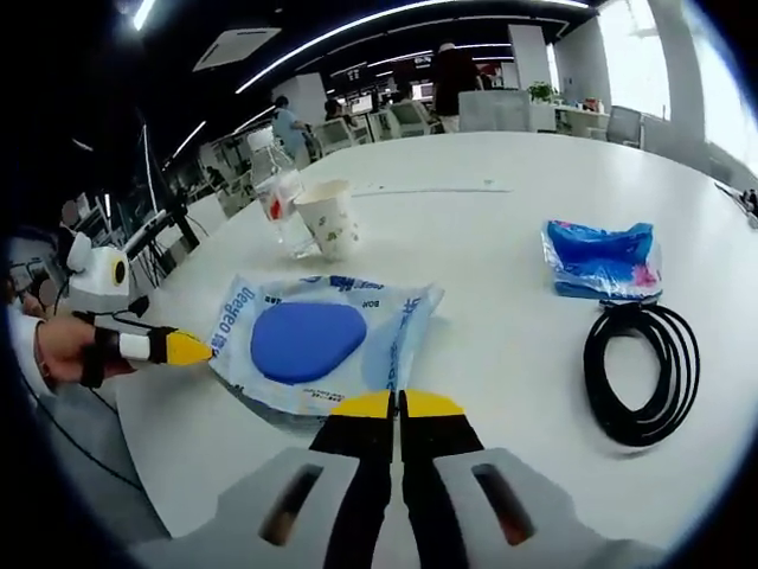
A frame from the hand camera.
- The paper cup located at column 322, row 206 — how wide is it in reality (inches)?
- To grasp the paper cup located at column 322, row 206, the gripper must open about 2.0in.
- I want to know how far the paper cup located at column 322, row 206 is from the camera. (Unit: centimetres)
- In this image, the depth of the paper cup located at column 322, row 206 is roughly 24.1cm.
